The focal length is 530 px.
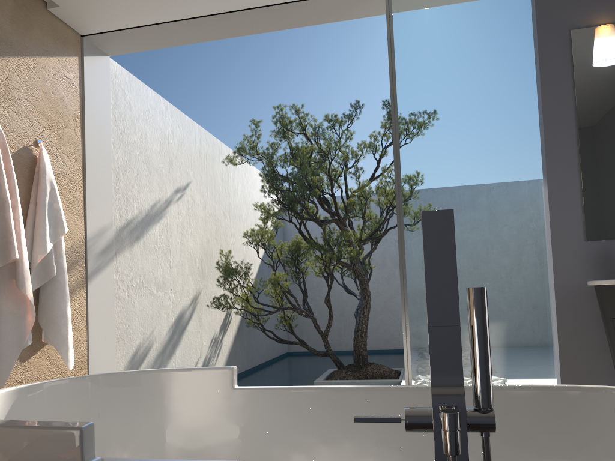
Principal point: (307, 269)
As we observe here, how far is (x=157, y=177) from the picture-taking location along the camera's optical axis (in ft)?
16.7

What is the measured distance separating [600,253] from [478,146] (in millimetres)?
973

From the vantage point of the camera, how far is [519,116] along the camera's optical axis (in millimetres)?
3335

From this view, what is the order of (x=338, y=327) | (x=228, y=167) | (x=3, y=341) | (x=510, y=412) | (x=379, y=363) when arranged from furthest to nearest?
(x=338, y=327) → (x=379, y=363) → (x=228, y=167) → (x=3, y=341) → (x=510, y=412)

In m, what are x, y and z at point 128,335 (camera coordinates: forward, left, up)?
(4.42, 1.49, -0.56)

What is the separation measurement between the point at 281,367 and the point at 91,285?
429cm

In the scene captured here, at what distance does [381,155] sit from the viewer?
5.80 m

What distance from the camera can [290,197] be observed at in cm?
569

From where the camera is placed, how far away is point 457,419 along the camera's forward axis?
32.0 inches

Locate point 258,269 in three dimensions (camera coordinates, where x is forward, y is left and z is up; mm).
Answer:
(8083, 745, -12)

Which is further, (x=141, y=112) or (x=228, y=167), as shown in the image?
(x=228, y=167)

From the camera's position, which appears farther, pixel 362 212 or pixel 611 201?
pixel 362 212

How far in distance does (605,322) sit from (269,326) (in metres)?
6.20

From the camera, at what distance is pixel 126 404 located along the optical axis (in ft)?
6.20

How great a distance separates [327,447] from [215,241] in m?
4.87

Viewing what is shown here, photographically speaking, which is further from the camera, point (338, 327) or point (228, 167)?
point (338, 327)

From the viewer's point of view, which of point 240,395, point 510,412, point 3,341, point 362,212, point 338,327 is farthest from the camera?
point 338,327

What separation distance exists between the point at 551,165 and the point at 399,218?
952 mm

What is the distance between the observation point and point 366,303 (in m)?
6.39

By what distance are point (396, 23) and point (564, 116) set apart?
48.6 inches

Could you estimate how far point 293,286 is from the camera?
9.62 meters

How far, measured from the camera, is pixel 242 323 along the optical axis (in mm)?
7253

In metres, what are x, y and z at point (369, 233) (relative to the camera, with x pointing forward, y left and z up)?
(6.66, -0.77, 0.45)
